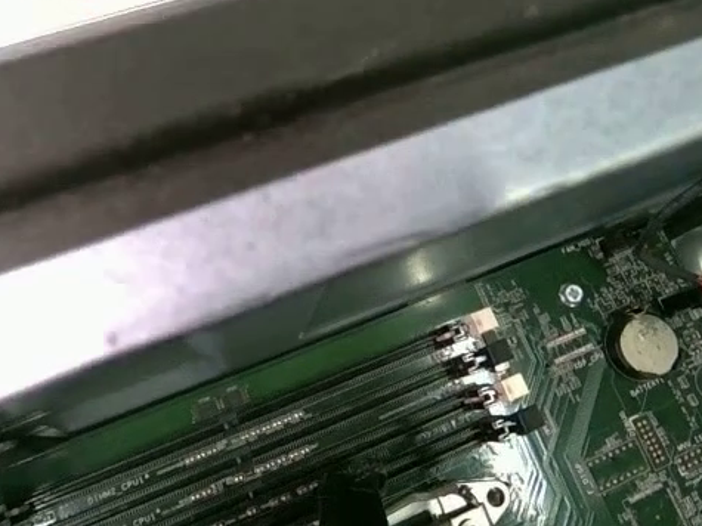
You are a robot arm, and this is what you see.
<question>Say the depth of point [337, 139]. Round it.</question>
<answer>4 centimetres.</answer>
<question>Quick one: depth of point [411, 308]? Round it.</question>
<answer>19 centimetres.</answer>
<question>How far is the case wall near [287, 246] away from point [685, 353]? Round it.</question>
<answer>21 centimetres.</answer>
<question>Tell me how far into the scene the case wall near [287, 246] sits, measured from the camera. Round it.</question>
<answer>3 centimetres.</answer>
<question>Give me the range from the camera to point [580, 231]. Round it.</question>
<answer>20 centimetres.</answer>
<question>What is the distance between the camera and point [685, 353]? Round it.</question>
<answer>20 centimetres.</answer>
